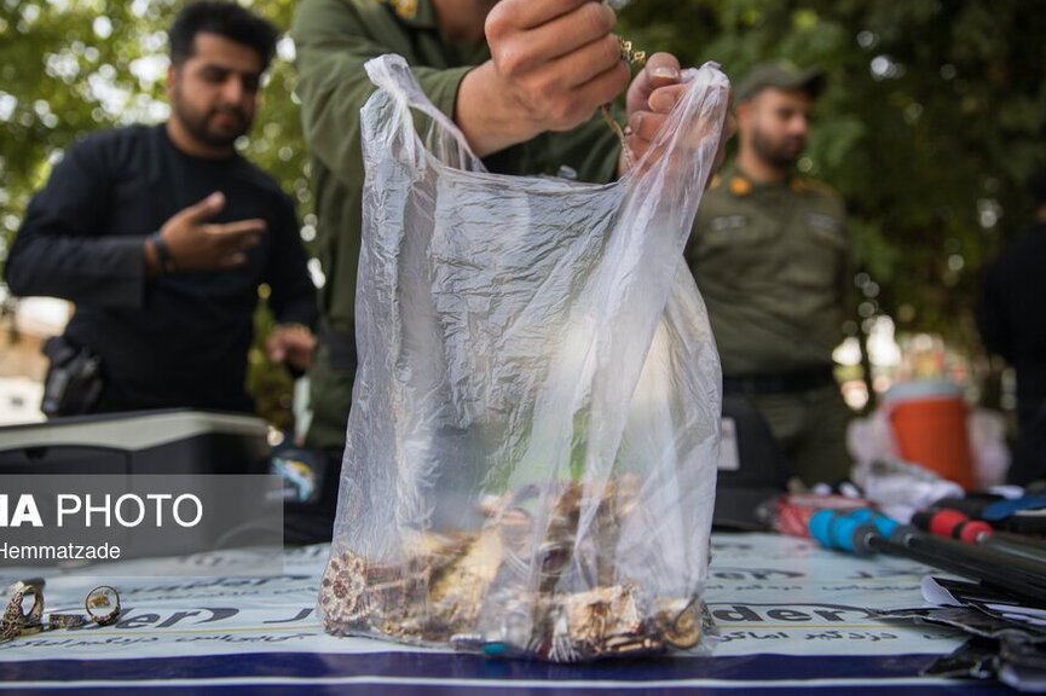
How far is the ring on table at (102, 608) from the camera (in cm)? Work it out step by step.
Opposite edges: (102, 585), (102, 626)
Real size ≈ 3.7 cm
Apparent size = 626 − 585 = 41 px
Focal length ≈ 950 px
Distance from the camera = focal length × real size / apparent size = 950 × 3.7 / 41 = 85.7 cm
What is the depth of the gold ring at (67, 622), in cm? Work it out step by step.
Opposite edges: (47, 621), (88, 622)
Real size ≈ 3.6 cm
Apparent size = √((88 − 47)² + (622 − 621)²) = 41 px
Distance from the camera = focal length × real size / apparent size = 950 × 3.6 / 41 = 83.4 cm
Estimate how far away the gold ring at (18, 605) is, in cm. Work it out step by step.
Opposite edges: (24, 579), (24, 629)
Real size ≈ 4.4 cm
Apparent size = 629 − 579 = 50 px
Distance from the camera = focal length × real size / apparent size = 950 × 4.4 / 50 = 83.6 cm
